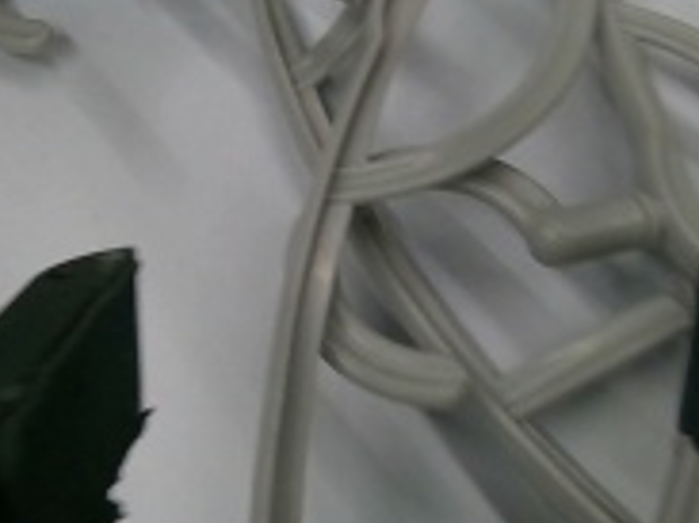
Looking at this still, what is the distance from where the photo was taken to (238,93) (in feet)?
0.79

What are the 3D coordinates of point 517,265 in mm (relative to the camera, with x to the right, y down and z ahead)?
(43, 1, 214)

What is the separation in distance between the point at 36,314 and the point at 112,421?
14mm

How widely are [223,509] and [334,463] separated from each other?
0.03 meters

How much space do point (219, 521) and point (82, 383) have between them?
12.1 cm

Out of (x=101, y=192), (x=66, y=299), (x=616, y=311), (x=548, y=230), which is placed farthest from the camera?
(x=101, y=192)

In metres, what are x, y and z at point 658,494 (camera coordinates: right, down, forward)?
(0.069, 0.052, 0.189)

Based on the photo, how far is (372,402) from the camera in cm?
20.0

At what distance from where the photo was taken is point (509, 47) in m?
0.24

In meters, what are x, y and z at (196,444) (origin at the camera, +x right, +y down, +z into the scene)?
(-0.036, 0.043, 0.197)

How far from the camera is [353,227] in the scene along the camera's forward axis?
21.5 cm

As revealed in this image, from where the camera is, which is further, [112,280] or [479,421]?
[479,421]

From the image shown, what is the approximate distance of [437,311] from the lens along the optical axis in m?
0.20

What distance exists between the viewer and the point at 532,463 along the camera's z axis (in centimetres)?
19.1

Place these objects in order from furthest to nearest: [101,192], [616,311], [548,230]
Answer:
[101,192] → [616,311] → [548,230]

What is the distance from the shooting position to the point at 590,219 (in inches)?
7.35

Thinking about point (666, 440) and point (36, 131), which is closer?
point (666, 440)

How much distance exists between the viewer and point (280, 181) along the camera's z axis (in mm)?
226

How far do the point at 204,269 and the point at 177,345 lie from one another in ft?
0.07

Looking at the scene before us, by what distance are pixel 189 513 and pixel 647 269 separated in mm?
127

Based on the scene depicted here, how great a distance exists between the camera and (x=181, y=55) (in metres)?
0.25

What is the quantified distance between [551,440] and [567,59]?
0.09 meters

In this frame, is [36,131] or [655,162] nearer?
[655,162]
